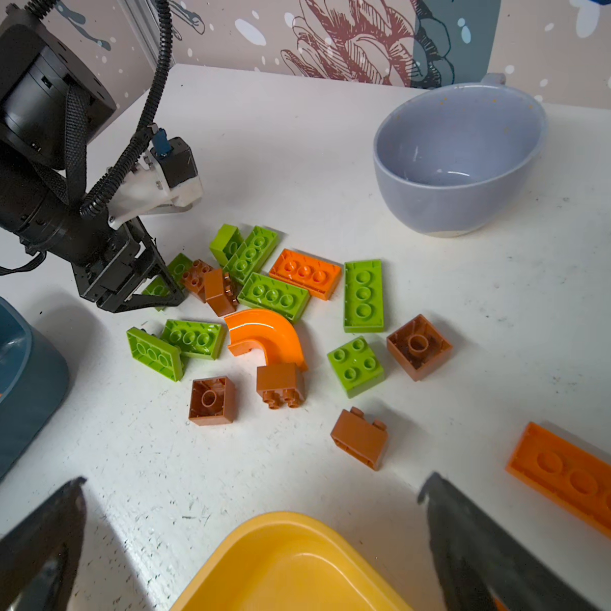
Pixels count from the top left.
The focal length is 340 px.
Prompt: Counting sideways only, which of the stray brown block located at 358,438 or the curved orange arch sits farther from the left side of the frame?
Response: the stray brown block

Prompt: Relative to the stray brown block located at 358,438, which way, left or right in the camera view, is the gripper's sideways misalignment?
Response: left

